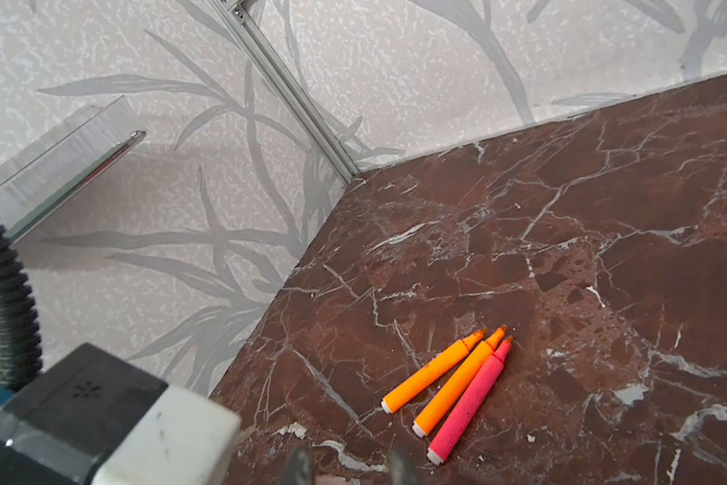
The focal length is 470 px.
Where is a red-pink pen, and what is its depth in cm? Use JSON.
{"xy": [491, 370], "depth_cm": 40.9}
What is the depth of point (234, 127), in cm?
84.2
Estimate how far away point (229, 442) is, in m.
0.11
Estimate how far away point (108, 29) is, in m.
0.72
